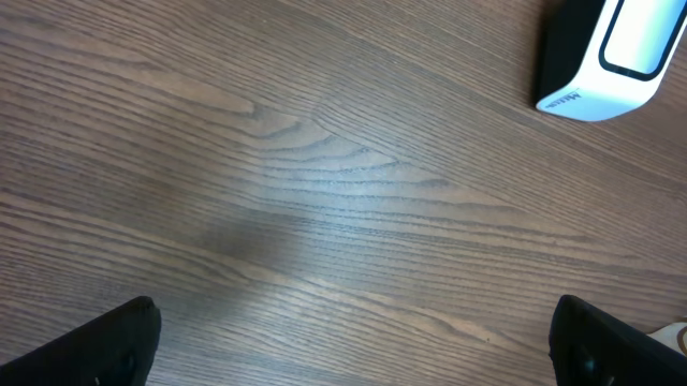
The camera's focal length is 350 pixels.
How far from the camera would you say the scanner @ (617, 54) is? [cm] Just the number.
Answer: 29
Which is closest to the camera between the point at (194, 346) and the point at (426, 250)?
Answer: point at (194, 346)
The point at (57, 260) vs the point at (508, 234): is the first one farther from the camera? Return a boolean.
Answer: False
